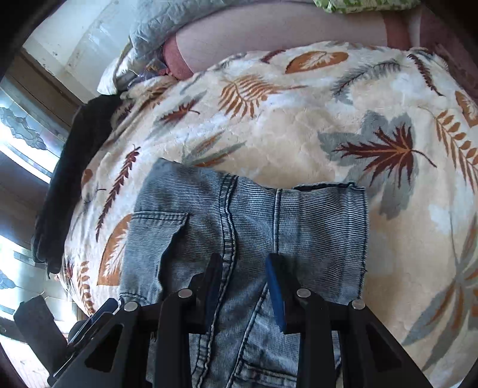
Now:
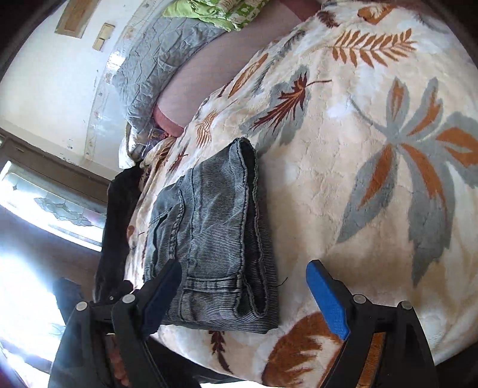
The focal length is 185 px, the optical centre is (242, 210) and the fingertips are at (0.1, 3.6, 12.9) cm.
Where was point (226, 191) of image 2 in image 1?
[331, 264]
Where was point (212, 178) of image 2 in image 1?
[315, 235]
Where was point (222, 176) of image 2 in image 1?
[327, 235]
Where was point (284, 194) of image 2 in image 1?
[378, 284]
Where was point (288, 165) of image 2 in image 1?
[387, 252]
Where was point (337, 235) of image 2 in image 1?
[403, 341]
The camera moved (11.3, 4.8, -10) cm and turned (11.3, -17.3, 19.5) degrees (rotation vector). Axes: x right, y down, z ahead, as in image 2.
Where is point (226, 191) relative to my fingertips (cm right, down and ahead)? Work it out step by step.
Same point in image 1: (331, 264)
Lens distortion: significant, but it mostly cancels in the depth
With the camera's turn undone = (331, 264) rotated by (-11.3, 17.3, -19.5) degrees = (452, 269)
Disparity in x = 452 - 226 = 226 px
Pixels from centre = 452 - 242 = 210 px
Depth = (focal length × move right - pixels from centre × move ahead) / disparity = (185 × 11.3 - 210 × (-10)) / 226 = (2090.5 - (-2100)) / 226 = 4190.5 / 226 = 18.5 cm
Right of the camera = (x - centre x) × depth / focal length = (226 - 242) × 18.5 / 185 = -1.6 cm
Down from the camera = (y - centre y) × depth / focal length = (191 - 210) × 18.5 / 185 = -1.9 cm
From the fingertips = (right, down, depth) - fingertips = (-1.6, -1.9, 18.5) - (0.1, 3.6, 12.9) = (-1.7, -5.5, 5.6) cm
Would closing now pinch that exact spot? no
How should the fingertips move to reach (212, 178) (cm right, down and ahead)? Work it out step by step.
Same point in image 1: (315, 235)
Lens distortion: small
With the camera's turn undone = (315, 235) rotated by (-11.3, 17.3, -19.5) degrees = (407, 238)
Disparity in x = 407 - 212 = 195 px
Pixels from centre = 407 - 242 = 165 px
Depth = (focal length × move right - pixels from centre × move ahead) / disparity = (185 × 11.3 - 165 × (-10)) / 195 = (2090.5 - (-1650)) / 195 = 3740.5 / 195 = 19.2 cm
Right of the camera = (x - centre x) × depth / focal length = (212 - 242) × 19.2 / 185 = -3.1 cm
Down from the camera = (y - centre y) × depth / focal length = (178 - 210) × 19.2 / 185 = -3.3 cm
From the fingertips = (right, down, depth) - fingertips = (-3.1, -3.3, 19.2) - (0.1, 3.6, 12.9) = (-3.2, -6.9, 6.3) cm
Would closing now pinch that exact spot? no
